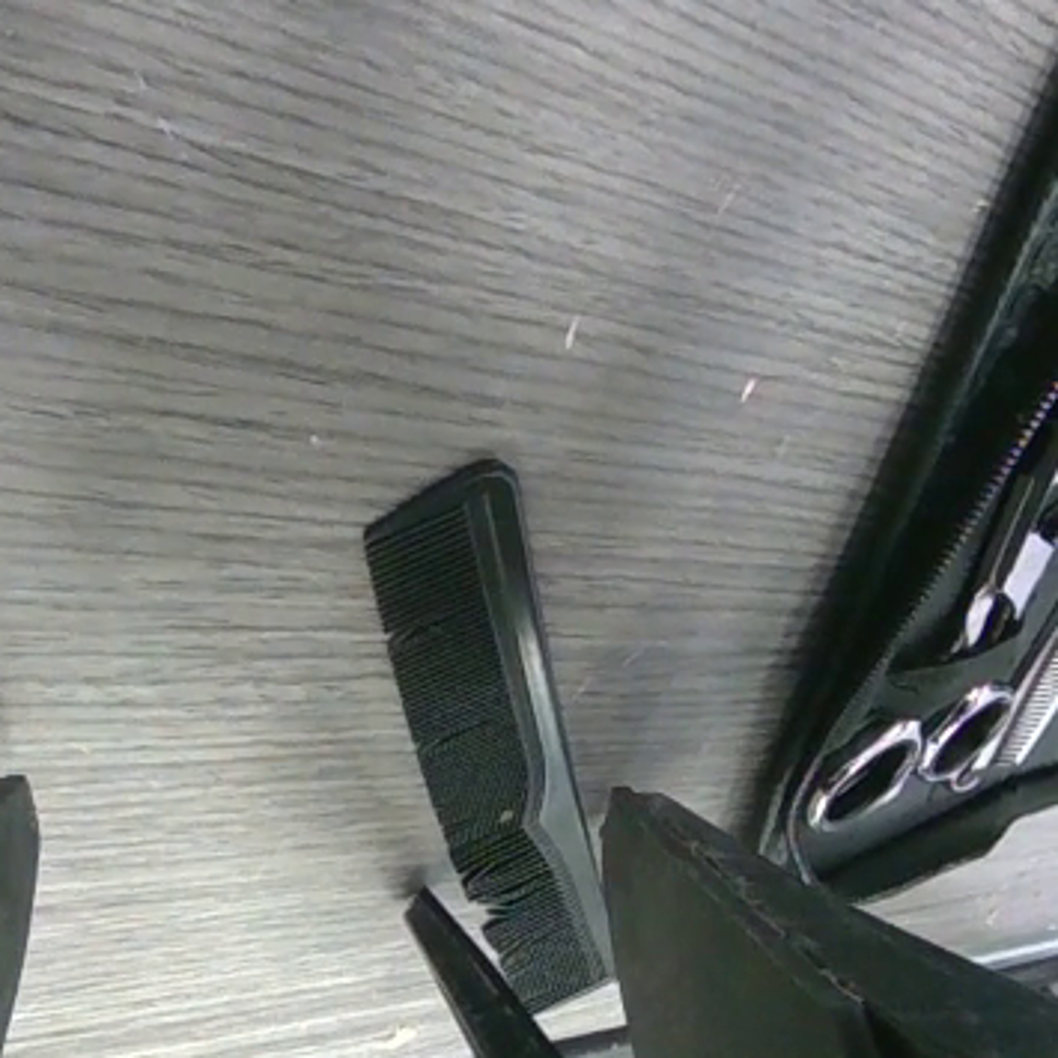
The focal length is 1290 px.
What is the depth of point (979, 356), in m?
0.176
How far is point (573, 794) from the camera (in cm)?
22.1
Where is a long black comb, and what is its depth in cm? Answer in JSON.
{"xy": [445, 552], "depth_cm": 16.3}
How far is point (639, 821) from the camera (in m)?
0.131
